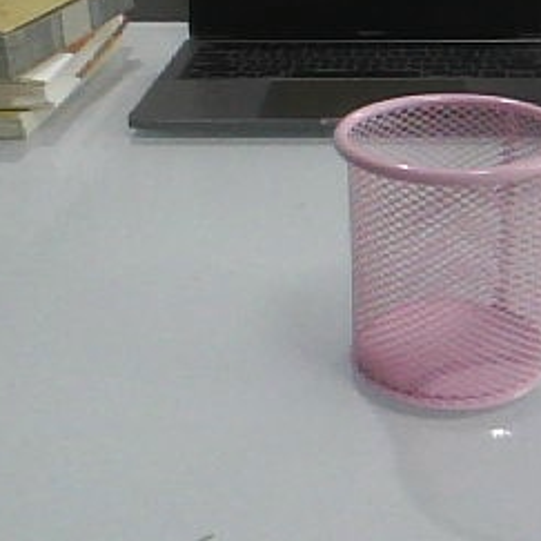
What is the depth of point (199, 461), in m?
0.39
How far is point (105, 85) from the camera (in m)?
0.80
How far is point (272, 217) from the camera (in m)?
0.58
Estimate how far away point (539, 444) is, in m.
0.39
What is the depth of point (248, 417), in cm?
41.3
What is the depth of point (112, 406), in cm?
41.9
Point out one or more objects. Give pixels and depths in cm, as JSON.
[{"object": "pink mesh pen holder", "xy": [455, 197], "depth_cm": 37.9}, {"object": "middle cream book", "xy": [41, 83], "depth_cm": 69.6}]
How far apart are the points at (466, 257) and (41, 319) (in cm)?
20.5
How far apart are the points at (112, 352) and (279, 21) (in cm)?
48.6
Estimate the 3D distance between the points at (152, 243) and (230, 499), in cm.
21.1
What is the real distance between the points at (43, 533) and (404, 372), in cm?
13.9
